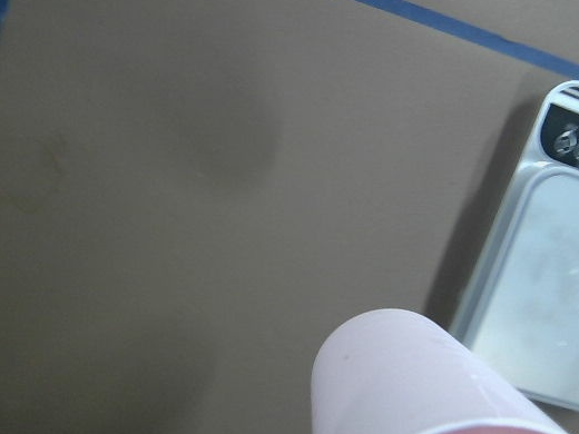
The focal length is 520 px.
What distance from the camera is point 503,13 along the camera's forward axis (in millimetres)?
332

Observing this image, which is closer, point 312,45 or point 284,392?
point 312,45

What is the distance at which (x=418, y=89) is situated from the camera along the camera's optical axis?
1.100ft

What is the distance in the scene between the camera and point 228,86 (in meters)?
0.32

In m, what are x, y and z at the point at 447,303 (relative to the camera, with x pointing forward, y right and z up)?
(0.366, 0.110, -0.061)

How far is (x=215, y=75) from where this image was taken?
32.1cm

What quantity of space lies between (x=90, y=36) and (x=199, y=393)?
24.3cm

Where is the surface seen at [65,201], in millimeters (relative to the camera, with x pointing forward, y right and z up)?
(326, -142, 9)

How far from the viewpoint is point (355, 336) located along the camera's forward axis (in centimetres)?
18.6

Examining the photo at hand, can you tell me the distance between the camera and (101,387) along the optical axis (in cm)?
35.1

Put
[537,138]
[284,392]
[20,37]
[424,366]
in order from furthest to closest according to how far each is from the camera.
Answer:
[284,392], [537,138], [20,37], [424,366]

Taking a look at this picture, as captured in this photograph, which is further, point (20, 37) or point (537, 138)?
point (537, 138)

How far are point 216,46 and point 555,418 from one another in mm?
360

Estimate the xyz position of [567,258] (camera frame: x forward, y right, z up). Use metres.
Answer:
(0.333, 0.178, -0.027)

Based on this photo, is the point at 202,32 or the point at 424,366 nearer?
the point at 424,366

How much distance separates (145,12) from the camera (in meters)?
0.31

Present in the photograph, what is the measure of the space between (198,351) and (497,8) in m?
0.30

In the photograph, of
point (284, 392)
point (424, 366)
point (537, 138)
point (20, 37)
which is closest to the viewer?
point (424, 366)

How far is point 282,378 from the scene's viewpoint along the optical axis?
363mm

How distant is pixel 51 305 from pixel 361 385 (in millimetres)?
254

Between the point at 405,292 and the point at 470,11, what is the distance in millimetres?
189

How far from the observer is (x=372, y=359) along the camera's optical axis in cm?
16.6

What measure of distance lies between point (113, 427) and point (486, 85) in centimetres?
34.2
